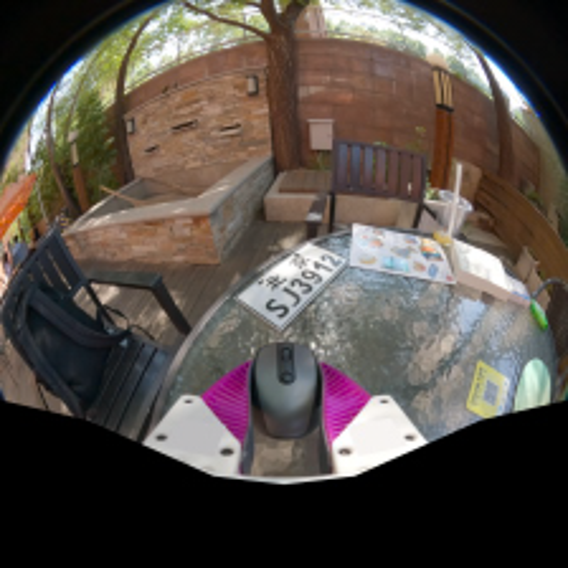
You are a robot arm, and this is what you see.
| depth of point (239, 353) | 25 cm |
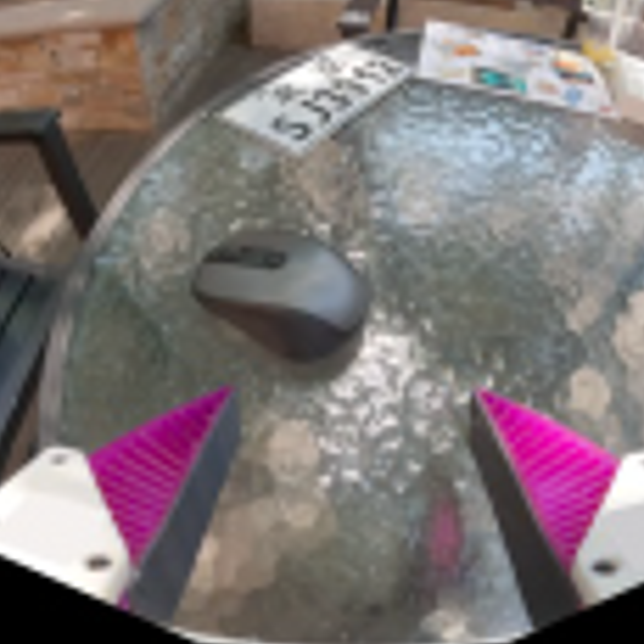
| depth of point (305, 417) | 23 cm |
